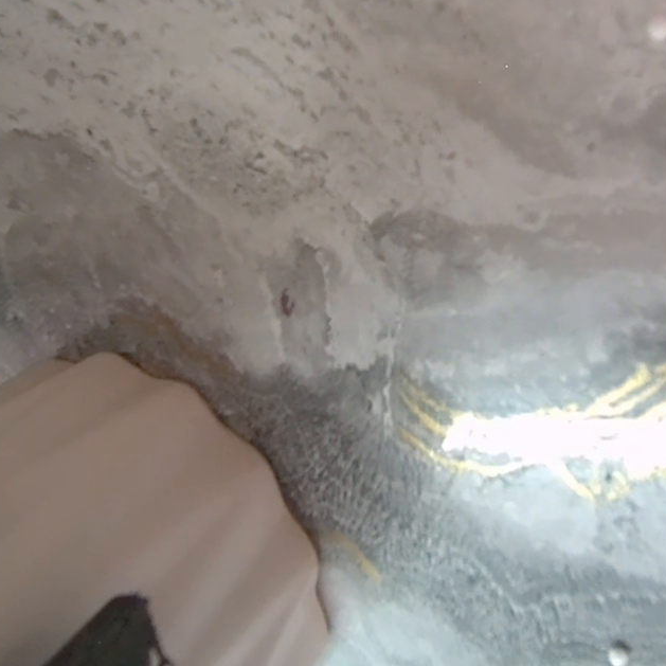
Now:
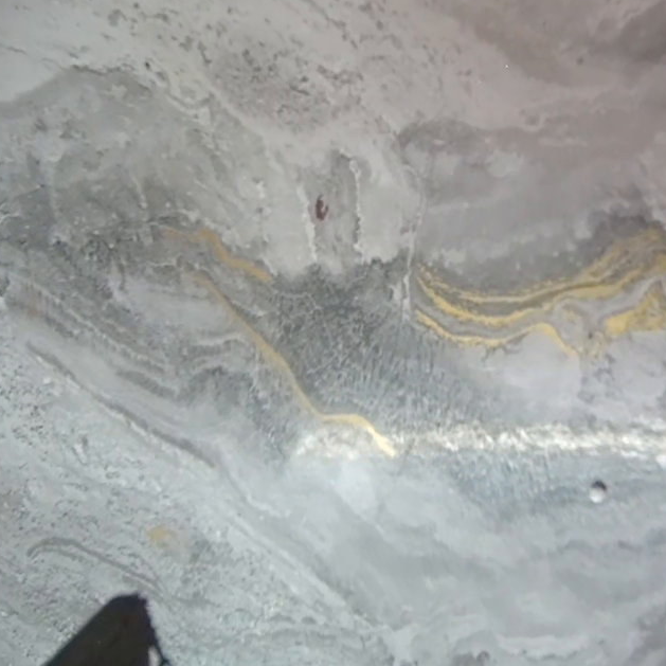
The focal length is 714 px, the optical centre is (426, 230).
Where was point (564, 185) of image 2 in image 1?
[573, 298]
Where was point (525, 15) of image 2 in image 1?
[519, 88]
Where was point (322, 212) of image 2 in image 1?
[288, 307]
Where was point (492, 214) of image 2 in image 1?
[485, 325]
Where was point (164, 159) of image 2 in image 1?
[115, 236]
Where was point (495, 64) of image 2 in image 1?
[483, 147]
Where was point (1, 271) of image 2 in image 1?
out of view
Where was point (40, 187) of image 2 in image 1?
out of view
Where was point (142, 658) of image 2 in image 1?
on the gripper
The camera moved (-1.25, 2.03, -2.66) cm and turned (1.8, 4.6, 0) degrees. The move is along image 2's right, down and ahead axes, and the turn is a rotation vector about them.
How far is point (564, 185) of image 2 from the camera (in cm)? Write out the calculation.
Match in image 1: (573, 298)
Lens distortion: small
Corrected for the turn = (573, 298) rotated by (-1.8, -4.6, 0) degrees = (514, 320)
Parallax in y = 320 − 185 = 135 px
Pixels from centre = 320 − 230 = 90 px
Depth = (focal length × move down − pixels from centre × move ahead) ÷ parallax = (714 × 2.03 − 90 × (-2.66)) ÷ 135 = (1449.42 − (-239.4)) ÷ 135 = 1688.82 ÷ 135 = 12.5 cm
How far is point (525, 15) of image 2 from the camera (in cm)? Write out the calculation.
Match in image 1: (519, 88)
Lens distortion: small, but non-square pixels can throw off triangulation
Estimated depth ≈ 12.5 cm
